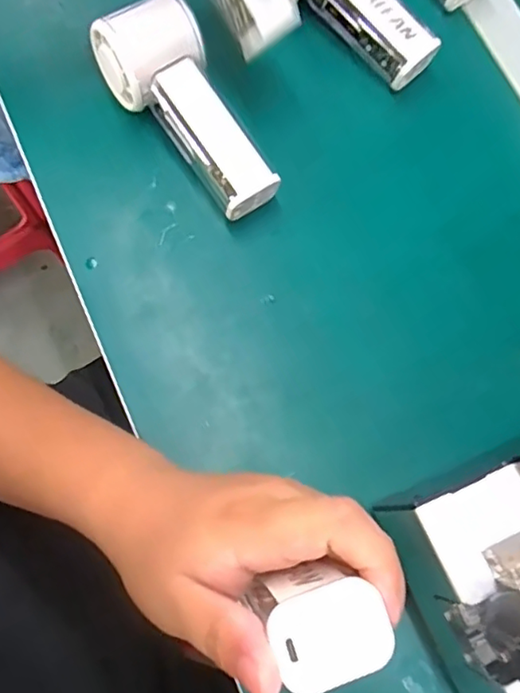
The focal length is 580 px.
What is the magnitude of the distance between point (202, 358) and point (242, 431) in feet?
0.175

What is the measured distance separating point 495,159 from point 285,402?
0.235 m

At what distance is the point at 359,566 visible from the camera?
20.0 cm

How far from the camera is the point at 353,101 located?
439mm

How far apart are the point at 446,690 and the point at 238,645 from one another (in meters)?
0.200

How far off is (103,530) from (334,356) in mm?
193

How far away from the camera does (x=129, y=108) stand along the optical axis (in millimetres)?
402

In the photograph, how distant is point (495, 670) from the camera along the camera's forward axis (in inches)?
10.48

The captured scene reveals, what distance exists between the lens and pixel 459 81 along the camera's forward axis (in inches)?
17.59

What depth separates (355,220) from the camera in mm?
420

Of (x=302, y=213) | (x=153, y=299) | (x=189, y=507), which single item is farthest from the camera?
(x=302, y=213)

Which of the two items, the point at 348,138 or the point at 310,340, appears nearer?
the point at 310,340

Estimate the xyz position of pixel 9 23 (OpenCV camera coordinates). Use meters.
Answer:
(-0.191, -0.247, 0.445)

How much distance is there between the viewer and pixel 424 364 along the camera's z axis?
39.0 cm

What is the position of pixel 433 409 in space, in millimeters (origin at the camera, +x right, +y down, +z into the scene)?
(111, 41, 379)

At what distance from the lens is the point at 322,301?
1.298ft

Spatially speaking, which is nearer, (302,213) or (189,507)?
(189,507)

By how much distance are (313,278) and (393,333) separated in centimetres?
6.6

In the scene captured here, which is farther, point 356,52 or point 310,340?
point 356,52

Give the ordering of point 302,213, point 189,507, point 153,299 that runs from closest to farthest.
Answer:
point 189,507
point 153,299
point 302,213

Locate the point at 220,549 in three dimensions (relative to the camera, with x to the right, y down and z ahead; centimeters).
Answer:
(-1.5, 7.4, 20.9)

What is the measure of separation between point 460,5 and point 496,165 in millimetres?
130

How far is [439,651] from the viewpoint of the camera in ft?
1.077
